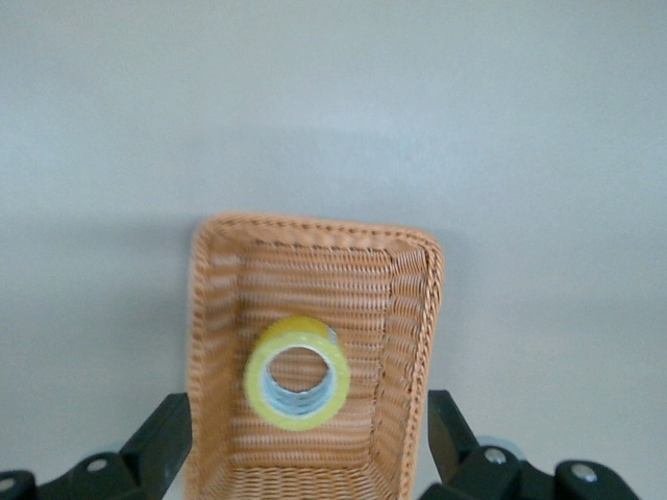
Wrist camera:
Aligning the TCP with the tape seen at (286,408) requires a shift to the left.
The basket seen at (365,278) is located 28.6 centimetres from the end effector's fingertips.
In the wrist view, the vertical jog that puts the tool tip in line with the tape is 13.9 centimetres down.
